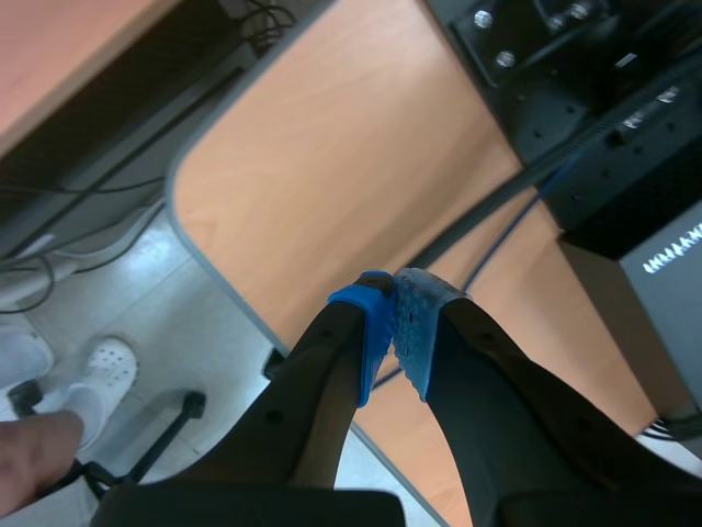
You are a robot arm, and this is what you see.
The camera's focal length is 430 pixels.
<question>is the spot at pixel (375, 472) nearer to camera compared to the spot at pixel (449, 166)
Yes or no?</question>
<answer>No</answer>
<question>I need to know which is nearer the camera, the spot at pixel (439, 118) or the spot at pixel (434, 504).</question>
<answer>The spot at pixel (439, 118), by the look of it.</answer>
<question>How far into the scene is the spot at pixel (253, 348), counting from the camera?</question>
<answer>Its depth is about 1110 mm.</answer>
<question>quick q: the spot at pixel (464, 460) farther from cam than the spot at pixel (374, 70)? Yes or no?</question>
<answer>No</answer>
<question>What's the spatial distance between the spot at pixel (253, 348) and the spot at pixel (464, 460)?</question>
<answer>Approximately 1065 mm.</answer>
